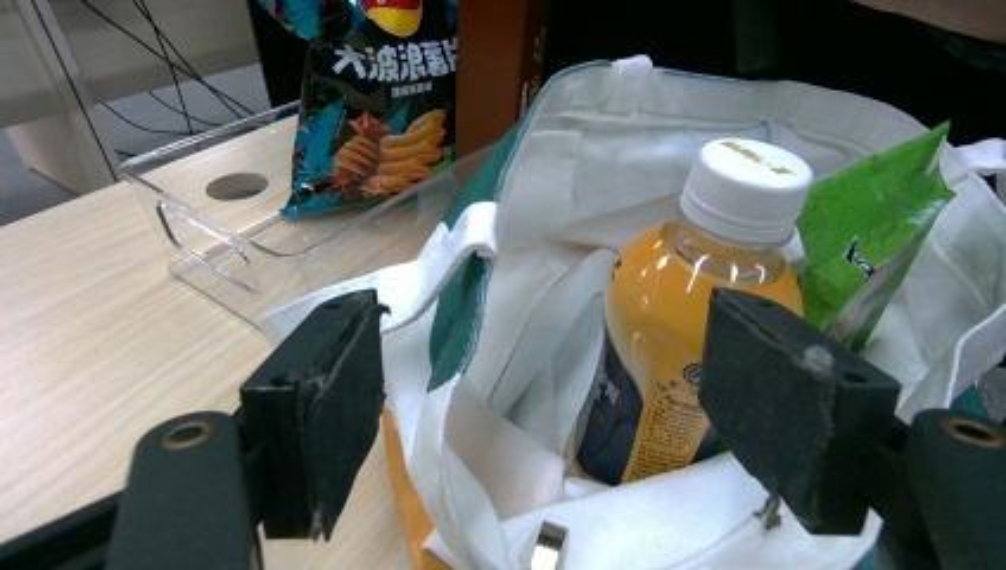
From this photo, how wide is the white cap? Answer: 2.8 centimeters
The tote bag or the white cap: which one is farther away from the camera? Answer: the tote bag
Camera-to-green packet range? Answer: 17.3 centimeters
Estimate, in the real 3D scene, the distance from the green packet at <874, 205> to the white cap at <748, 181>. Answer: 7.9 centimeters
